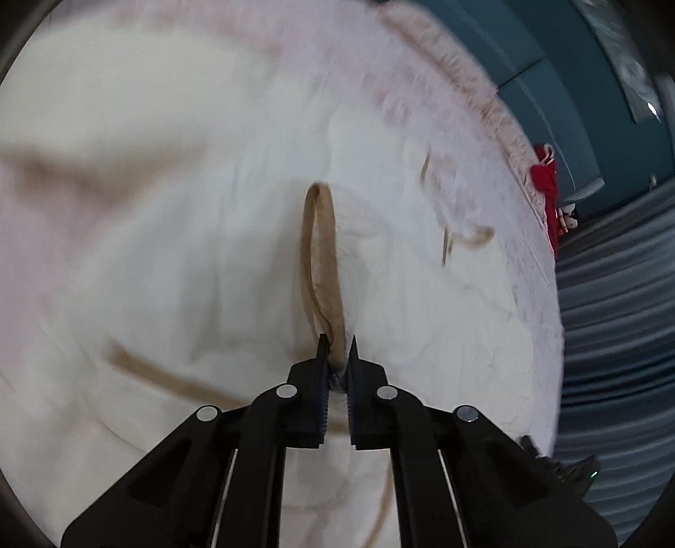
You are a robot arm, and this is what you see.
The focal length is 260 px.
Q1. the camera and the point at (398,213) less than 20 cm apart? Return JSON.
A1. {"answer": false}

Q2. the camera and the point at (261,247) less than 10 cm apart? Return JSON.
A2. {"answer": false}

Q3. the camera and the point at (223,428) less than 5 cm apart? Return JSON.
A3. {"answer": false}

